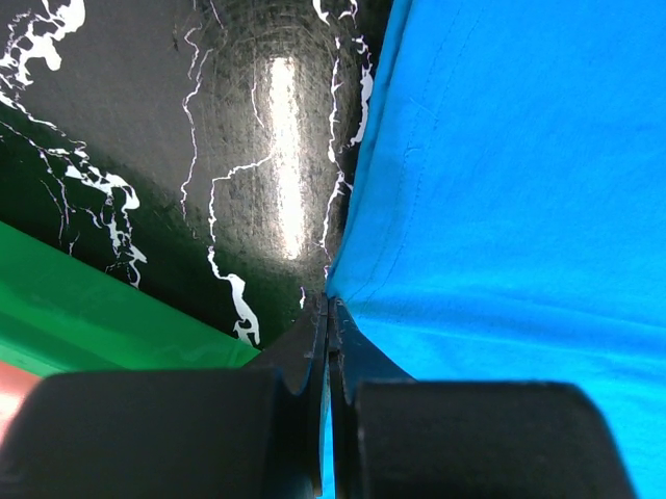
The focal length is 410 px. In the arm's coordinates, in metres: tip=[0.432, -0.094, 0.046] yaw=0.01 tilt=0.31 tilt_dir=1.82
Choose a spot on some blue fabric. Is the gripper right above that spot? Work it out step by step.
Blue fabric: at (503, 257)
Spot straight below the gripper: (332, 279)
Error right in the image ~ 0.064 m
Error up in the image ~ 0.015 m
Image right, in the arm's axes = (cos(yaw), sin(yaw)) = (cos(0.01), sin(0.01)) = (1.000, 0.010)
Image up, in the arm's axes = (-sin(yaw), cos(yaw)) = (-0.010, 1.000)
Move = error right * image right + error up * image up = 0.064 * (1.000, 0.010) + 0.015 * (-0.010, 1.000) = (0.064, 0.016) m
Goal = tip + move = (0.432, -0.094) + (0.064, 0.016) = (0.496, -0.078) m
Length of the move = sqrt(0.064**2 + 0.016**2) = 0.066 m
Lined up (within 0.02 m)? 0.066 >= 0.02, so no
